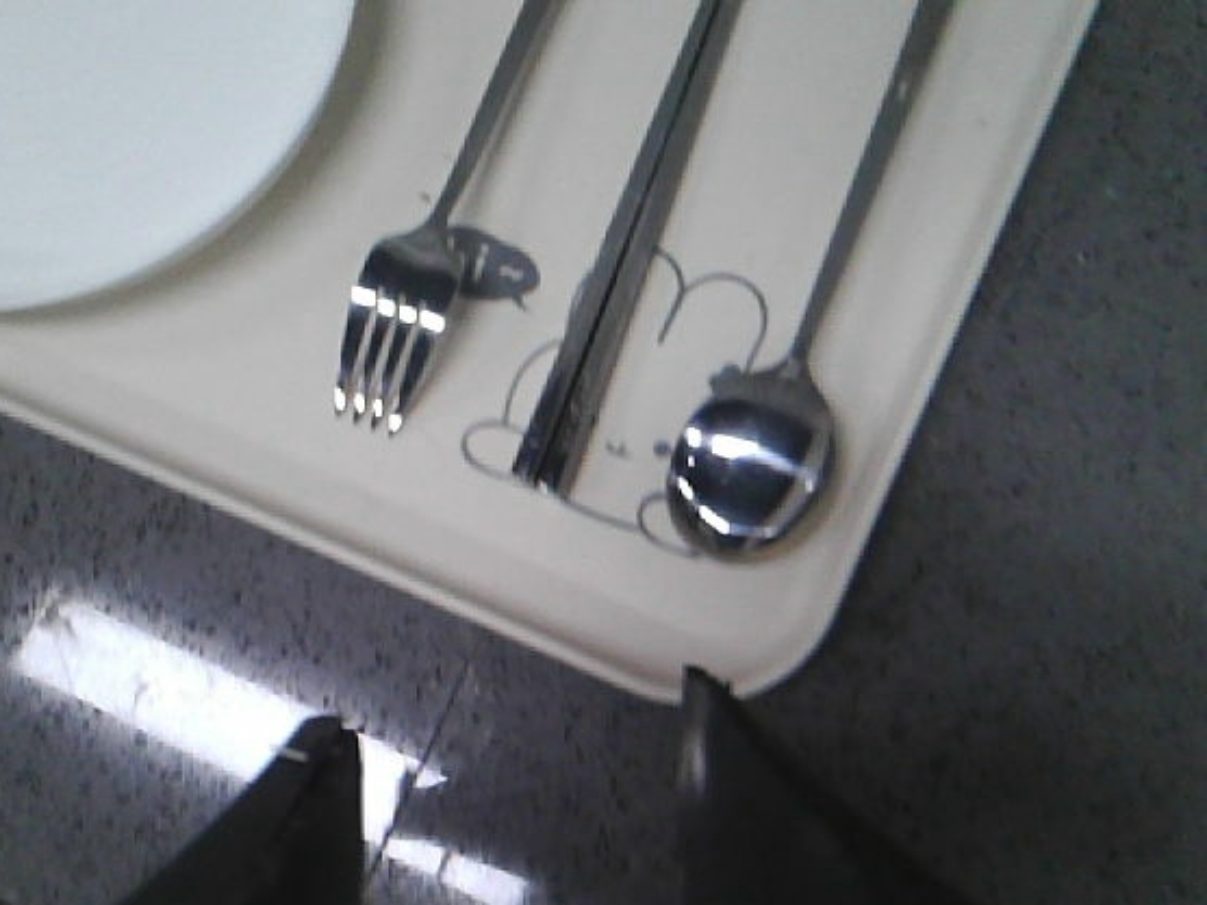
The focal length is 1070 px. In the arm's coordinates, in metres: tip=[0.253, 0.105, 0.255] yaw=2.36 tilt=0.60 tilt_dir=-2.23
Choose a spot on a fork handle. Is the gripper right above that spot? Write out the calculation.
Fork handle: at (524, 37)
Where the gripper would land: (579, 767)
Offset right in the picture ≈ -0.007 m
Offset up in the picture ≈ 0.187 m
Picture right, in the arm's axes = (cos(yaw), sin(yaw)) = (cos(2.36), sin(2.36)) = (-0.710, 0.704)
Picture up, in the arm's axes = (-sin(yaw), cos(yaw)) = (-0.704, -0.710)
Move = offset right · picture right + offset up · picture up = -0.007 · (-0.710, 0.704) + 0.187 · (-0.704, -0.710) = (-0.127, -0.138) m
Goal = tip + move = (0.253, 0.105) + (-0.127, -0.138) = (0.126, -0.033) m
Distance to move = √((-0.127)² + (-0.138)²) = 0.188 m
Lined up (within 0.02 m)? 0.188 ≥ 0.02, so no
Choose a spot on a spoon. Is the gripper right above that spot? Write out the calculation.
Spoon: at (752, 465)
Where the gripper would land: (579, 767)
Offset right in the picture ≈ 0.044 m
Offset up in the picture ≈ 0.068 m
Picture right, in the arm's axes = (cos(yaw), sin(yaw)) = (cos(2.36), sin(2.36)) = (-0.710, 0.704)
Picture up, in the arm's axes = (-sin(yaw), cos(yaw)) = (-0.704, -0.710)
Move = offset right · picture right + offset up · picture up = 0.044 · (-0.710, 0.704) + 0.068 · (-0.704, -0.710) = (-0.079, -0.017) m
Goal = tip + move = (0.253, 0.105) + (-0.079, -0.017) = (0.174, 0.088) m
Distance to move = √((-0.079)² + (-0.017)²) = 0.081 m
Lined up (within 0.02 m)? 0.081 ≥ 0.02, so no
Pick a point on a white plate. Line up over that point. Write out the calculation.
White plate: at (22, 153)
Where the gripper would land: (579, 767)
Offset right in the picture ≈ -0.141 m
Offset up in the picture ≈ 0.162 m
Picture right, in the arm's axes = (cos(yaw), sin(yaw)) = (cos(2.36), sin(2.36)) = (-0.710, 0.704)
Picture up, in the arm's axes = (-sin(yaw), cos(yaw)) = (-0.704, -0.710)
Move = offset right · picture right + offset up · picture up = -0.141 · (-0.710, 0.704) + 0.162 · (-0.704, -0.710) = (-0.014, -0.214) m
Goal = tip + move = (0.253, 0.105) + (-0.014, -0.214) = (0.239, -0.109) m
Distance to move = √((-0.014)² + (-0.214)²) = 0.214 m
Lined up before the move (within 0.02 m)? 0.214 ≥ 0.02, so no
